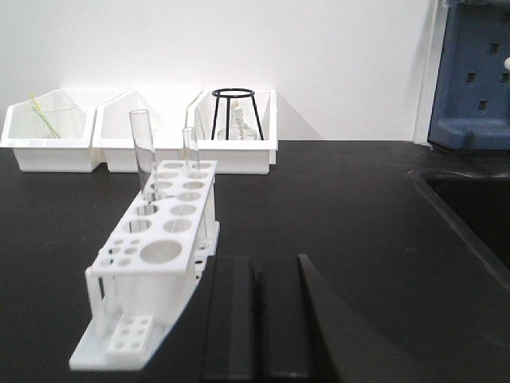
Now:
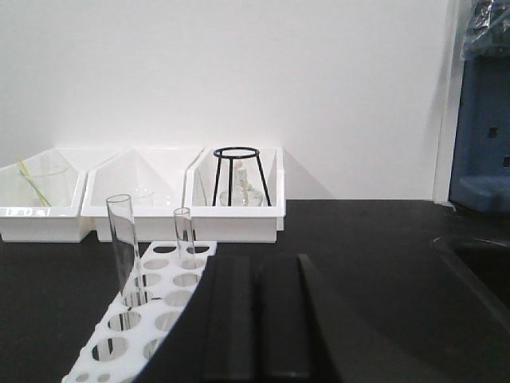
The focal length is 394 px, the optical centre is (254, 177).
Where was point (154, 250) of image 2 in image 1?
[164, 166]
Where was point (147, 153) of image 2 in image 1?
[148, 94]
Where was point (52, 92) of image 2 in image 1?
[56, 33]
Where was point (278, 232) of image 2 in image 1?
[270, 165]
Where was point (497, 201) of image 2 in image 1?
[469, 139]
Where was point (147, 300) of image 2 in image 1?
[161, 198]
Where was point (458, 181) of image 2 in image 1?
[437, 123]
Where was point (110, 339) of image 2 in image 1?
[137, 221]
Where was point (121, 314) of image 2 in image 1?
[144, 205]
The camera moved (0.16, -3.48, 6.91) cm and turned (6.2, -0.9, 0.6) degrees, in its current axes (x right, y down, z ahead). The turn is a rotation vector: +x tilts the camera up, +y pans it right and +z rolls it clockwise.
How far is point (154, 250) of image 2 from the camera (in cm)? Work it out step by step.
Same point in image 1: (164, 166)
Lens distortion: small
Without the rotation = (164, 166) rotated by (-6.2, 0.9, -0.6) degrees = (170, 210)
Parallax in y = 210 − 250 = -40 px
Pixels from centre = 210 − 177 = 33 px
Depth = (focal length × move down − pixels from centre × move ahead) ÷ parallax = (394 × (-3.48) − 33 × 6.91) ÷ (-40) = (-1371.12 − 228.03) ÷ (-40) = -1599.15 ÷ (-40) = 40.0 cm
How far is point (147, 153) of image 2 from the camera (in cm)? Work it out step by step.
Same point in image 1: (148, 94)
Lens distortion: small
Without the rotation = (148, 94) rotated by (-6.2, 0.9, -0.6) degrees = (156, 139)
Parallax in y = 139 − 153 = -14 px
Pixels from centre = 139 − 177 = -38 px
Depth = (focal length × move down − pixels from centre × move ahead) ÷ parallax = (394 × (-3.48) − (-38) × 6.91) ÷ (-14) = (-1371.12 − (-262.58)) ÷ (-14) = -1108.54 ÷ (-14) = 79.2 cm
